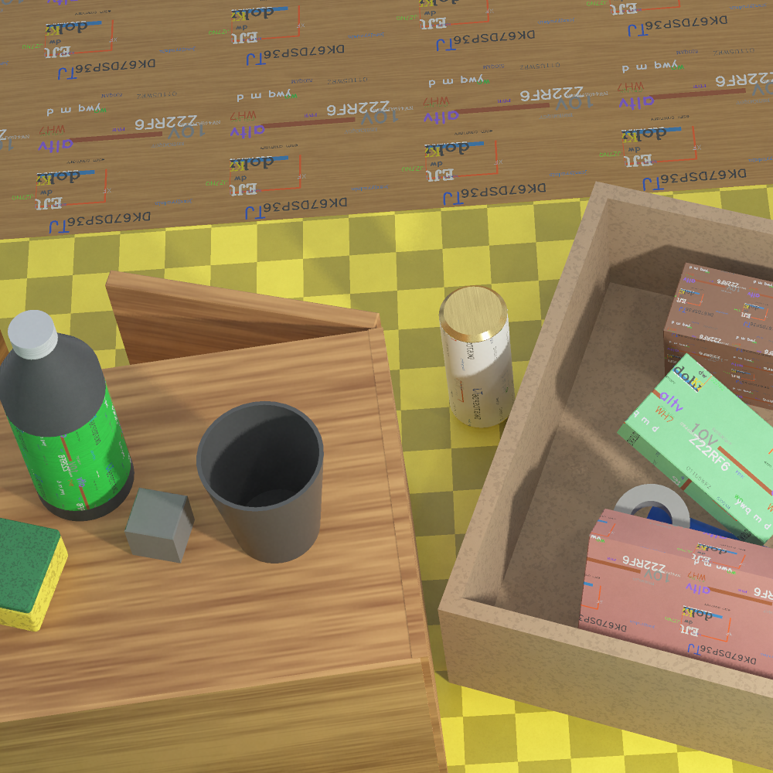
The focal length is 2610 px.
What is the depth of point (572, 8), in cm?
321.2
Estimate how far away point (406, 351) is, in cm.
215.2
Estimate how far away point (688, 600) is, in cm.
187.9
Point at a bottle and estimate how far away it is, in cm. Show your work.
Location: (64, 420)
Opposite edges: (13, 431), (110, 397)
Size in pixels = √((110 - 13)² + (431 - 397)²) = 103 px
Actual size ≈ 6.9 cm
Distance = focal length × actual size / size in pixels = 2610 × 6.9 / 103 = 174.8 cm
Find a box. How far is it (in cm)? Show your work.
Location: (709, 447)
Opposite edges: (685, 492), (755, 413)
Size in pixels = √((755 - 685)² + (492 - 413)²) = 106 px
Actual size ≈ 7.9 cm
Distance = focal length × actual size / size in pixels = 2610 × 7.9 / 106 = 194.5 cm
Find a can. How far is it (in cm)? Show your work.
Location: (477, 355)
Opposite edges: (445, 359), (510, 353)
Size in pixels = √((510 - 445)² + (359 - 353)²) = 65 px
Actual size ≈ 5.1 cm
Distance = focal length × actual size / size in pixels = 2610 × 5.1 / 65 = 204.8 cm
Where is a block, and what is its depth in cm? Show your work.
Location: (159, 525)
Opposite edges: (153, 558), (165, 493)
Size in pixels = √((165 - 153)² + (558 - 493)²) = 66 px
Actual size ≈ 4.7 cm
Distance = focal length × actual size / size in pixels = 2610 × 4.7 / 66 = 185.9 cm
